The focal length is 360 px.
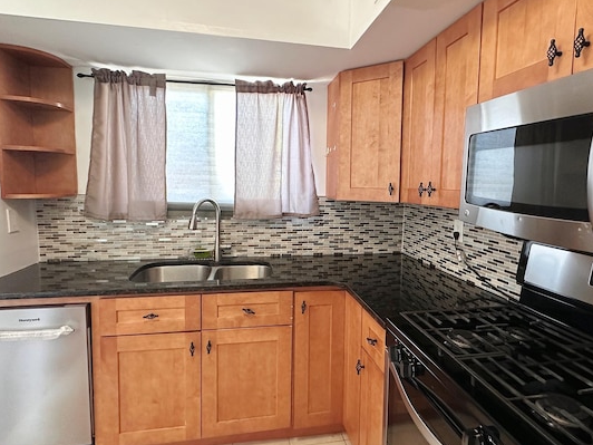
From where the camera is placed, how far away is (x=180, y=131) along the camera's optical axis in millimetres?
2370

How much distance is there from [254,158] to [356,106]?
737 millimetres

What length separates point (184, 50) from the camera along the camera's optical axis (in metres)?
1.87

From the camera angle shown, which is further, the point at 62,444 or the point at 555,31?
the point at 62,444

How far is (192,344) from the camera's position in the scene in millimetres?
1871

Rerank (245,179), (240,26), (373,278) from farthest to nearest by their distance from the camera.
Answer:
(245,179), (373,278), (240,26)

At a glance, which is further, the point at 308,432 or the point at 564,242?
the point at 308,432

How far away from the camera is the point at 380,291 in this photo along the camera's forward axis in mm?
1719

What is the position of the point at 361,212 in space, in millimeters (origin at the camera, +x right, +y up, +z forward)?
(471, 73, 2520)

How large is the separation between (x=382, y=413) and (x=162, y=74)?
219cm

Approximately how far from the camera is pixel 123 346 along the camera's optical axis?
1.83 m

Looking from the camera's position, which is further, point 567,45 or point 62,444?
point 62,444

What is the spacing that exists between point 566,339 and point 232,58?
1.95 m

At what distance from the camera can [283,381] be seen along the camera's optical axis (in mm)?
1960

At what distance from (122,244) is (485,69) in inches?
88.0

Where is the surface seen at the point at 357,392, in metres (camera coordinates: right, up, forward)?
(0.30, -0.83, 1.77)

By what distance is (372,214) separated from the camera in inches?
99.7

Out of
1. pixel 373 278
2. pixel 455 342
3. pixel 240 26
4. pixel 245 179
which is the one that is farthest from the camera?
pixel 245 179

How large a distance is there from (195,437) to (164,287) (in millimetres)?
815

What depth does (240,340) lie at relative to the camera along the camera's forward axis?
1.91 metres

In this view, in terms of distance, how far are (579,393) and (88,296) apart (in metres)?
1.92

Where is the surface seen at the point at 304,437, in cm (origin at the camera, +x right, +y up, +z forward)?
(5, -121, 205)

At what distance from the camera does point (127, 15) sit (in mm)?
1579
